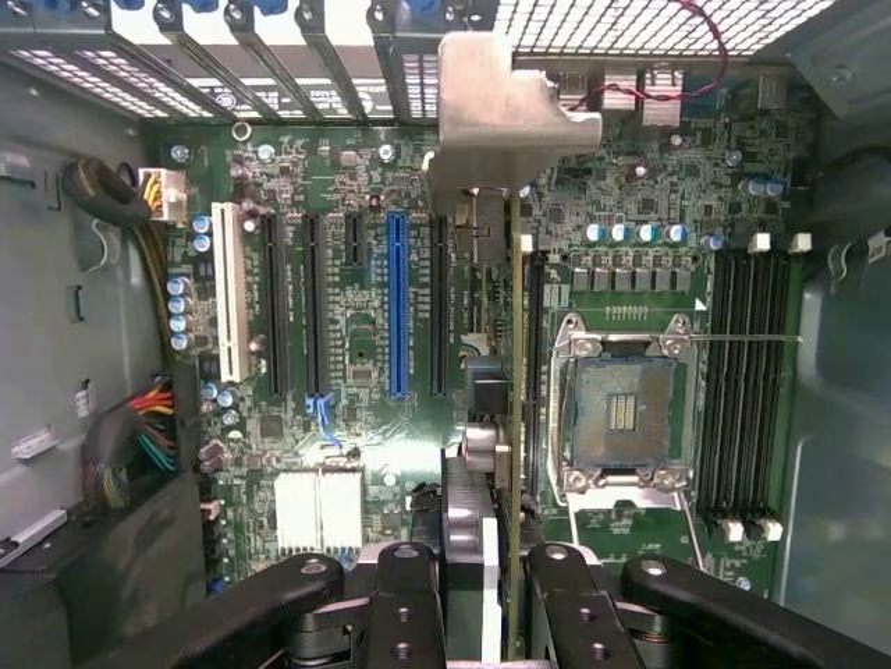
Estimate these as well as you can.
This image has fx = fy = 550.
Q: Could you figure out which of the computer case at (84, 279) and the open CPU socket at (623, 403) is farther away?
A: The open CPU socket.
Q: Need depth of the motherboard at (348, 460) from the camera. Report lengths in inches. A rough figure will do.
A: 11 in.
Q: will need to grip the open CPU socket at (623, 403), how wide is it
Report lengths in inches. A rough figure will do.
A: 3 in.
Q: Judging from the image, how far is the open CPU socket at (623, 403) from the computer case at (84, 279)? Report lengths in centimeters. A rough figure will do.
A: 25 cm.
